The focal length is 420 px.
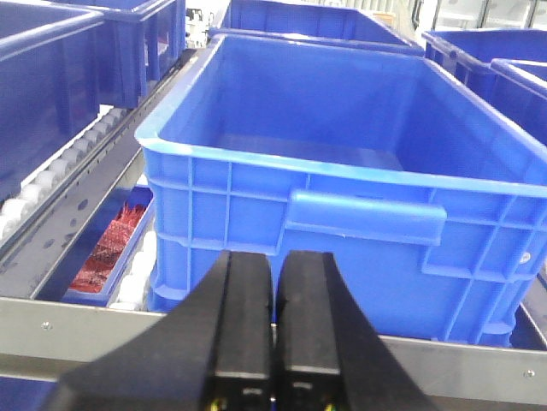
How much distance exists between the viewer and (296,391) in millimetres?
76

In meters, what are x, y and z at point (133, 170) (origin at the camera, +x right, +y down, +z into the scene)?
(-0.181, -0.022, 0.591)

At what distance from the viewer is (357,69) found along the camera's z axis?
0.649 m

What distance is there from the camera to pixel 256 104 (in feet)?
2.251

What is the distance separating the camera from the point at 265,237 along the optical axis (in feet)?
1.066

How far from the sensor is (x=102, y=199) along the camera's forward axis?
495 millimetres

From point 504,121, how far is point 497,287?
0.536 ft

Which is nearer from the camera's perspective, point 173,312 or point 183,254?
point 173,312

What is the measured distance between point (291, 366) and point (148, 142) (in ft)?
0.785

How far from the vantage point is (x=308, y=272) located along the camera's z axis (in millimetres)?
105

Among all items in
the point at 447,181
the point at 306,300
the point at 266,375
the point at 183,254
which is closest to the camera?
the point at 266,375

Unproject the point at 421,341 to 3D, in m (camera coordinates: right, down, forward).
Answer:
(0.133, 0.130, 0.357)

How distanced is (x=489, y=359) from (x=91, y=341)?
0.341 metres

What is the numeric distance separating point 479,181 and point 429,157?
0.892 feet

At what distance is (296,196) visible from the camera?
0.291 m

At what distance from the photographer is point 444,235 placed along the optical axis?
315 mm

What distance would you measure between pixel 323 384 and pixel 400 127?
64.0 centimetres

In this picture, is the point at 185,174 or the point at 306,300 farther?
the point at 185,174

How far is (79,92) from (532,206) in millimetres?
576

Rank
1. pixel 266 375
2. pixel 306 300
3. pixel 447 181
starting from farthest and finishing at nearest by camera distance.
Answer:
pixel 447 181, pixel 306 300, pixel 266 375

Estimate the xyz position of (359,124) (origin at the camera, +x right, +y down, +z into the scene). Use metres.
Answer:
(0.156, -0.100, 0.683)

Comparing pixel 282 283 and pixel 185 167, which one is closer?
pixel 282 283

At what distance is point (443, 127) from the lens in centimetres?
52.1
